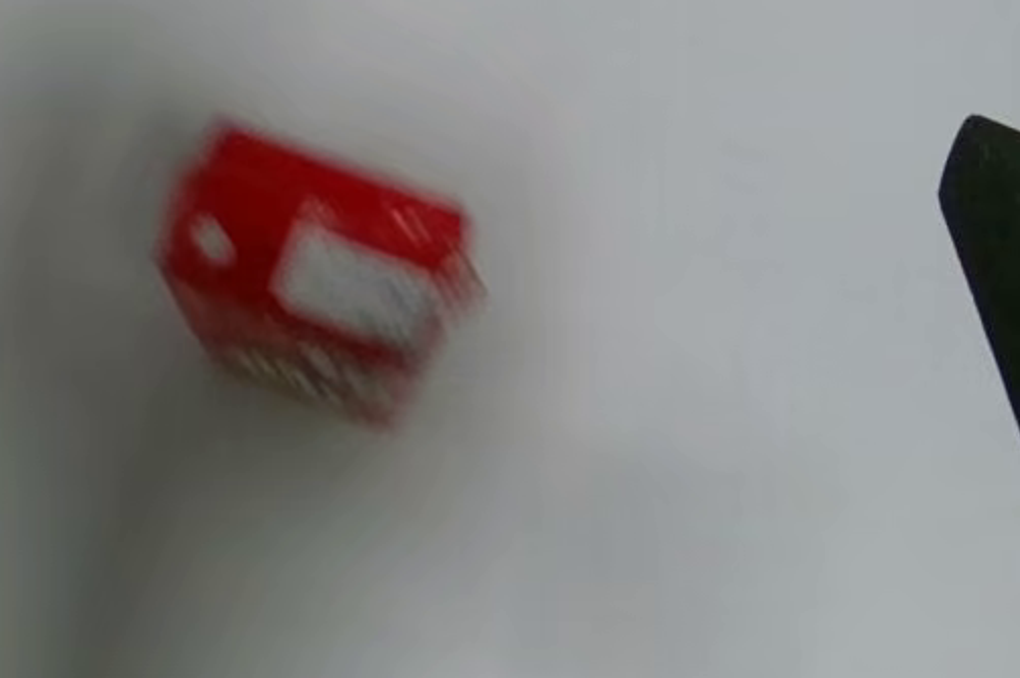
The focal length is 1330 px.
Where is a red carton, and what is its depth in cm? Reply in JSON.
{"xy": [315, 262], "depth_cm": 22.9}
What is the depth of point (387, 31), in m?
0.34
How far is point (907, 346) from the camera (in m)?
0.32
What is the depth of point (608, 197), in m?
0.33
